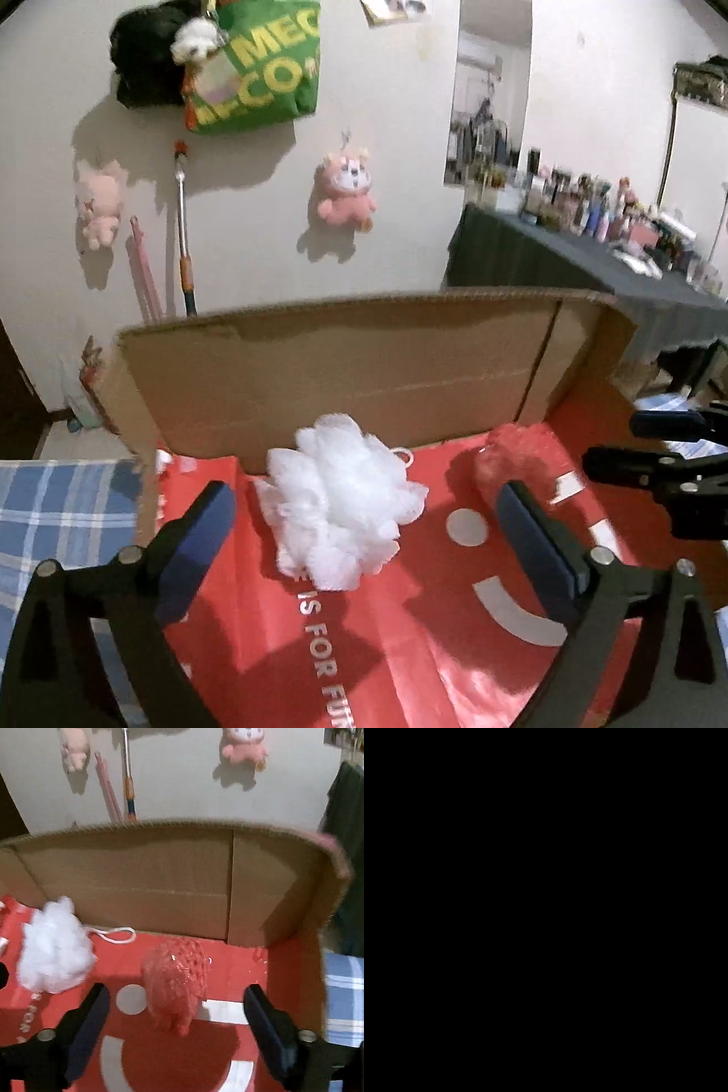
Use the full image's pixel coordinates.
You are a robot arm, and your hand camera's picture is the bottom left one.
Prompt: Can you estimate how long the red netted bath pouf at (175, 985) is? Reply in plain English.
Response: Around 8.2 cm long.

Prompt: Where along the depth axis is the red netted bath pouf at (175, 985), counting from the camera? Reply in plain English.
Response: Looks like 18.1 cm.

